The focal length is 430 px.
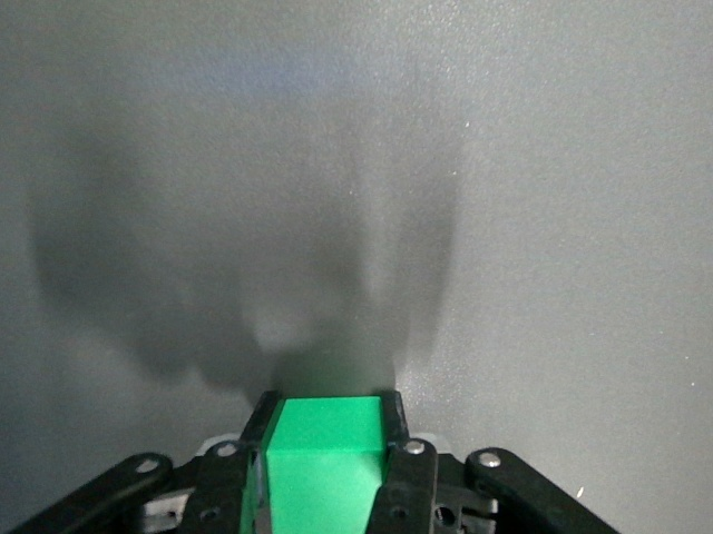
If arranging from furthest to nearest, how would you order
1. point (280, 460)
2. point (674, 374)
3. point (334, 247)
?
point (674, 374) → point (334, 247) → point (280, 460)

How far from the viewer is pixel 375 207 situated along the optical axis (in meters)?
0.146

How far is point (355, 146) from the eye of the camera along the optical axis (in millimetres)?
140

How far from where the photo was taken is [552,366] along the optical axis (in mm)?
165

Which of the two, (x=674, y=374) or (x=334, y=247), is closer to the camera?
(x=334, y=247)

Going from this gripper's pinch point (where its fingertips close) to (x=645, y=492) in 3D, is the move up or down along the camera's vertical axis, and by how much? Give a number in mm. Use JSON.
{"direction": "down", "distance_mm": 32}

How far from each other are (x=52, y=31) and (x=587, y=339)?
0.205 m

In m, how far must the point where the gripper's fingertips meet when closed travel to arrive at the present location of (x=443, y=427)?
0.043

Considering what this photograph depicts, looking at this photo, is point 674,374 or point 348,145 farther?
point 674,374

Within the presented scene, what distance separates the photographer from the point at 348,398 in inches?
6.21

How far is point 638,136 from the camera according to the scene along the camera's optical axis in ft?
0.477

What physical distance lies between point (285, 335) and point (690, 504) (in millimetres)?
188

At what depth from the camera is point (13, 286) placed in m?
0.144

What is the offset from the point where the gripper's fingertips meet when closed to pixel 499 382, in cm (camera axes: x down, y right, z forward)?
(-2.0, 6.4, 0.1)

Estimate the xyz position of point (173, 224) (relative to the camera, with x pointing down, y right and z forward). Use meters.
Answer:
(-0.016, -0.062, 0.143)

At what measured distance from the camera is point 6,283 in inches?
5.64

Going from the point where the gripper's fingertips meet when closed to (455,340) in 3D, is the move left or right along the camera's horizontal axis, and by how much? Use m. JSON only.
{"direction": "right", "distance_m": 0.045}

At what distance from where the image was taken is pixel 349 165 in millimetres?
142

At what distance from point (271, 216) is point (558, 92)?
0.337 ft

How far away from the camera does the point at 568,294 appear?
15.8cm

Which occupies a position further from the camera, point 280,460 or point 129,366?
point 129,366

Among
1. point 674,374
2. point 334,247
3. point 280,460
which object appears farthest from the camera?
point 674,374

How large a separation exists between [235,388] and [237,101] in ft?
0.327

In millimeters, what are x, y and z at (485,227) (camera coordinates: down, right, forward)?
(-15, 43, 150)

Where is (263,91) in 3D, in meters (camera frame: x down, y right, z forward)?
(-0.056, -0.030, 0.135)

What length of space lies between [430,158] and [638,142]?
72 millimetres
